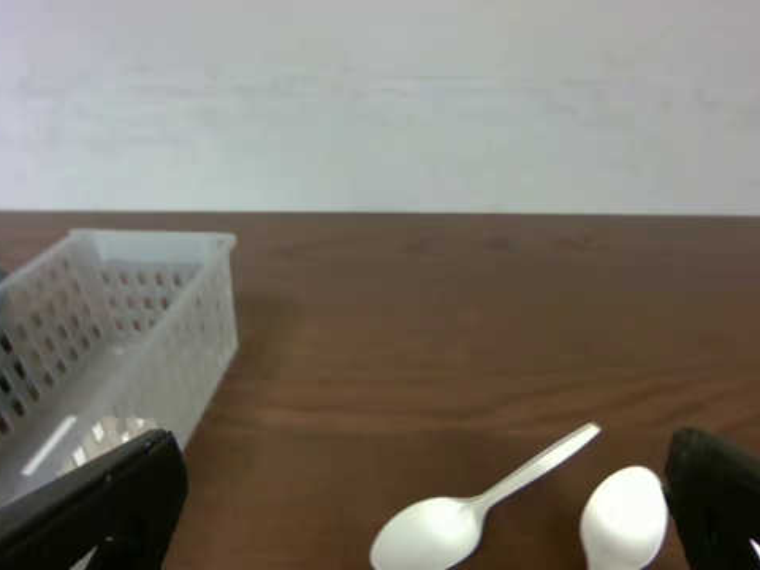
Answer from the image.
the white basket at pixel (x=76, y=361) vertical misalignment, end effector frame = down 13.0 centimeters
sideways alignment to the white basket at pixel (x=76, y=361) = left 24.2 centimeters
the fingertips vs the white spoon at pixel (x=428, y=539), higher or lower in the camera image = higher
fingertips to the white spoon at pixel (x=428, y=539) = right 0.6 centimeters, down 15.4 centimeters and forward 11.0 centimeters
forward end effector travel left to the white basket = 23.3 centimeters
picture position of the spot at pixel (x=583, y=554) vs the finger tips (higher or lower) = lower
